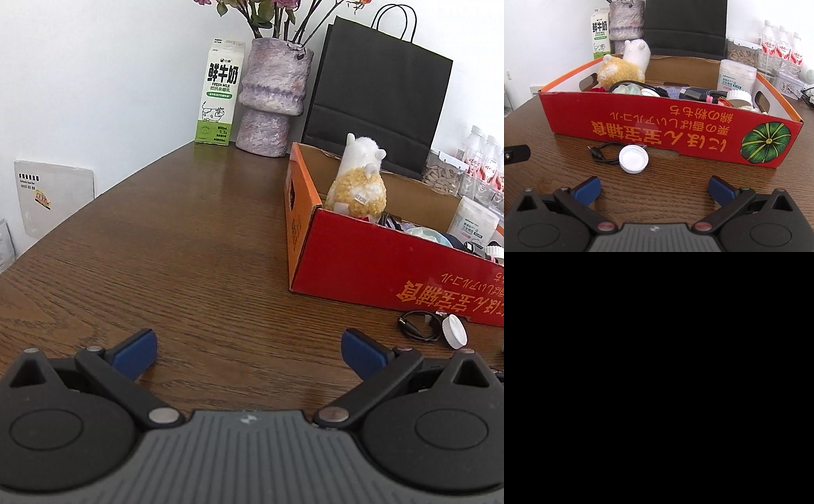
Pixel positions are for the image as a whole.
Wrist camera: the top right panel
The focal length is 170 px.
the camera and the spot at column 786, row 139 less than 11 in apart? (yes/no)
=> yes
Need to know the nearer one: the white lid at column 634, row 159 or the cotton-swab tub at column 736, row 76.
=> The white lid, I think.
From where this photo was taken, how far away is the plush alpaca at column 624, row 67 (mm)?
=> Somewhere near 249 mm.
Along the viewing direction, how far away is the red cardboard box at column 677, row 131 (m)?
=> The depth is 0.165 m.
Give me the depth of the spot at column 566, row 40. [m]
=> Looks like 0.668 m.
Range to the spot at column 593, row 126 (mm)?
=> About 185 mm.
